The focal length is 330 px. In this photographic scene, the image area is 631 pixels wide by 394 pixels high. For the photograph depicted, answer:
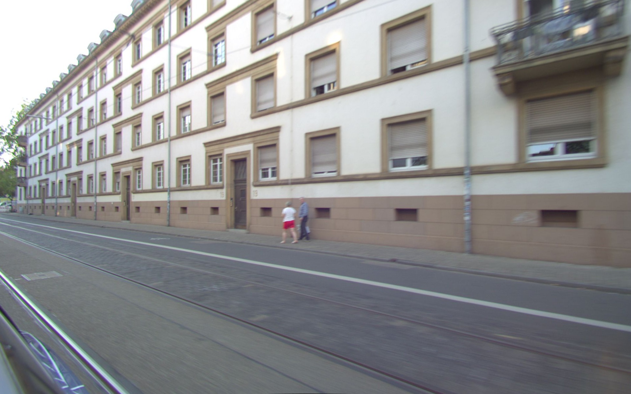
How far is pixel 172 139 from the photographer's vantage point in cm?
2079

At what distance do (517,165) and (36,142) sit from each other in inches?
2357

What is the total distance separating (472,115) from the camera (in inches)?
369

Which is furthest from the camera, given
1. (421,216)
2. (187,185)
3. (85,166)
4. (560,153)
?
(85,166)

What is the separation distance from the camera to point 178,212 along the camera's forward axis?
20271 mm

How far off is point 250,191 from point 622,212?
13.0 metres

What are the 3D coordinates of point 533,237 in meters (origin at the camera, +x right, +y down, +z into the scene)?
(5.71, 1.04, 8.40)

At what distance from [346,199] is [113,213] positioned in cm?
2361

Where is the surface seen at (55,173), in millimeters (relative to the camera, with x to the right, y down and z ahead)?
(-31482, -2657, 40485)

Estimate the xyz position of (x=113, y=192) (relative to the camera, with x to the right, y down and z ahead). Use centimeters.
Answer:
(-1665, -27, 2774)

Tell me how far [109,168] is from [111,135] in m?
2.78

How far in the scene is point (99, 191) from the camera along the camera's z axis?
2984 cm

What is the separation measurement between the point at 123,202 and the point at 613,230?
28.9 meters

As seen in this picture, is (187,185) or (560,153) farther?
(187,185)

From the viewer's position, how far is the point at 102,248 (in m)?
11.4

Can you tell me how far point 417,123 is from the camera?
34.9 feet

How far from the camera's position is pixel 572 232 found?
25.9 feet

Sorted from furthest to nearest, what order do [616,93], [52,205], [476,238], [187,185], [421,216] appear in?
1. [52,205]
2. [187,185]
3. [421,216]
4. [476,238]
5. [616,93]

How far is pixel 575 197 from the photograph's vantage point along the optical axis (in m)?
7.86

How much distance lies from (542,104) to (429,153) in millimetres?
3024

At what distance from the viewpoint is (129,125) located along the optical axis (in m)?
25.6

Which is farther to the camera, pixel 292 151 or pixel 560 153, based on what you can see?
pixel 292 151

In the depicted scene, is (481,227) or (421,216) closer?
(481,227)
